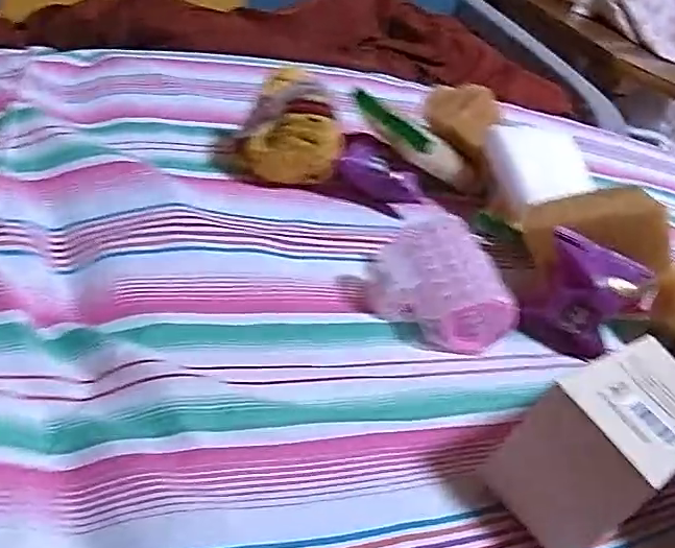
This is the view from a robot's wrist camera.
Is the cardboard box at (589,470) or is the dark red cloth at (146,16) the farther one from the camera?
the dark red cloth

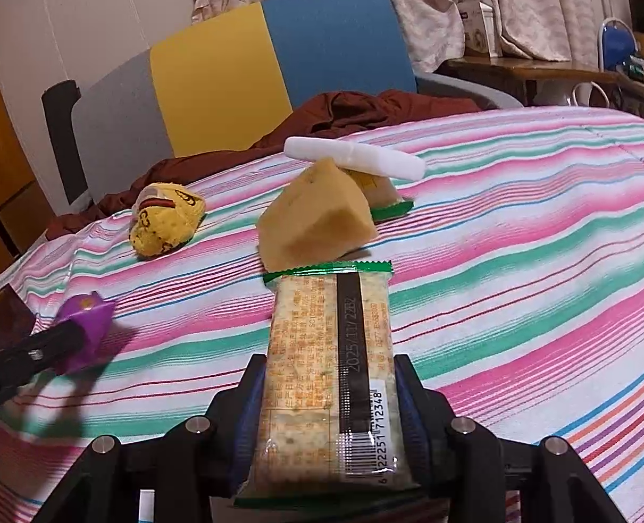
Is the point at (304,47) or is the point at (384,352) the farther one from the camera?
the point at (304,47)

